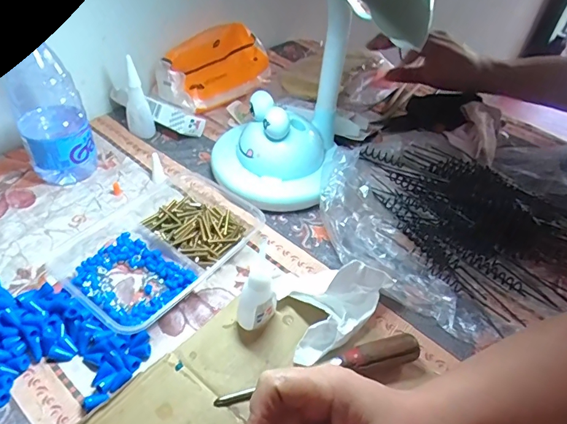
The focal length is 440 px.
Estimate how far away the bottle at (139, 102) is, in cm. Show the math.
Opposite edges: (126, 55), (145, 139)
Actual size ≈ 10.0 cm
Size in pixels = √((145 - 126)² + (139 - 55)²) = 86 px
Distance from the camera = focal length × actual size / size in pixels = 440 × 10.0 / 86 = 51.2 cm
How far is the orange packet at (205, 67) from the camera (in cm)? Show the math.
Opposite edges: (158, 95), (261, 43)
Actual size ≈ 15.8 cm
Size in pixels = √((261 - 158)² + (95 - 43)²) = 115 px
Distance from the camera = focal length × actual size / size in pixels = 440 × 15.8 / 115 = 60.5 cm
